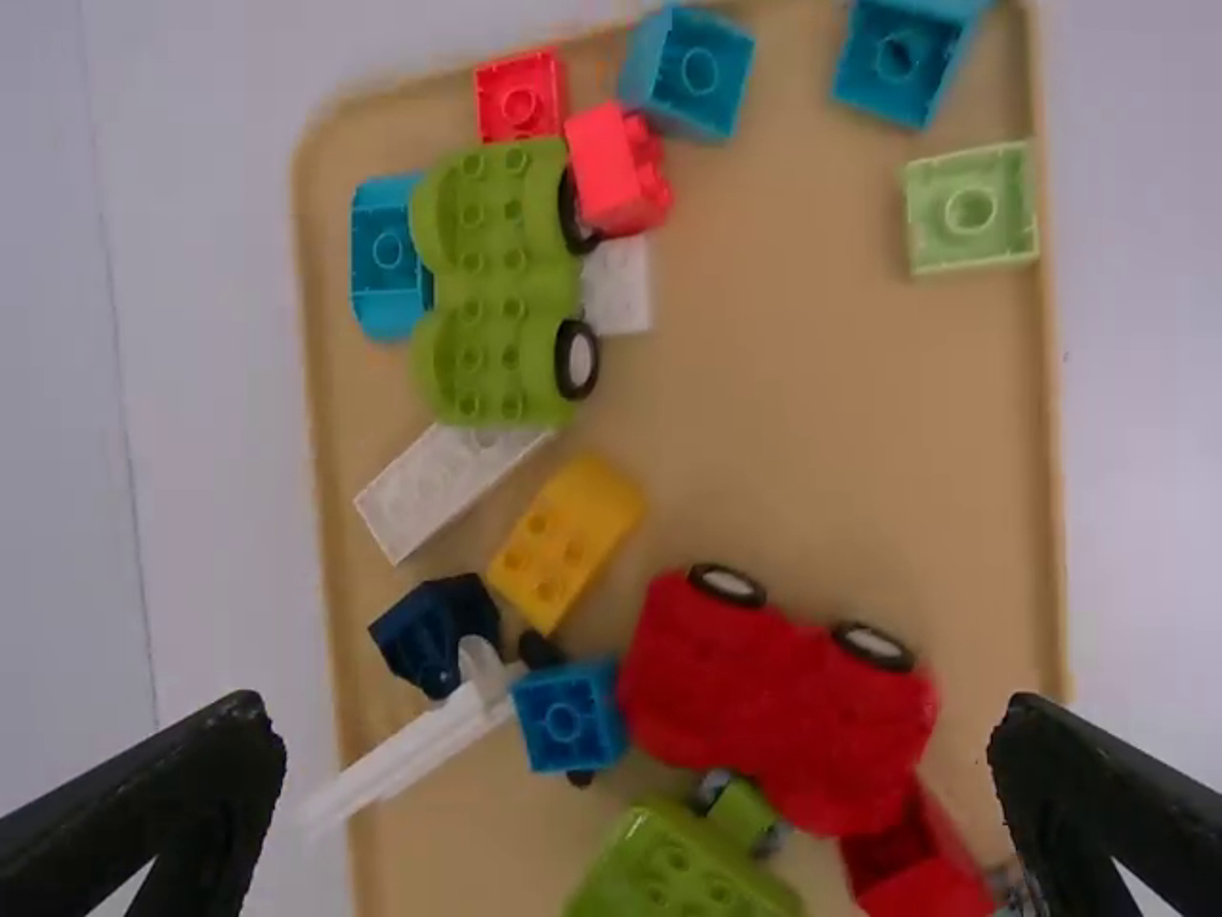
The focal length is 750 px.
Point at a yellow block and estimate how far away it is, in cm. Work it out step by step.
Position in the image: (568, 541)
Edges: (512, 609), (617, 470)
Span in pixels = √((617 − 512)² + (609 − 470)²) = 174 px
Real span ≈ 6.1 cm
Depth = focal length × real span / span in pixels = 750 × 6.1 / 174 = 26.3 cm
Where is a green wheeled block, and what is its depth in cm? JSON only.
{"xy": [493, 287], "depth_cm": 25.2}
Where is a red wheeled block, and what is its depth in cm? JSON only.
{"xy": [774, 698], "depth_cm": 22.7}
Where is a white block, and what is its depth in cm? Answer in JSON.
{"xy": [449, 488], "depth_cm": 27.8}
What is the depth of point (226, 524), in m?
0.337
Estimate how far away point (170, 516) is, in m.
0.348
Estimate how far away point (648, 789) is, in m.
0.272
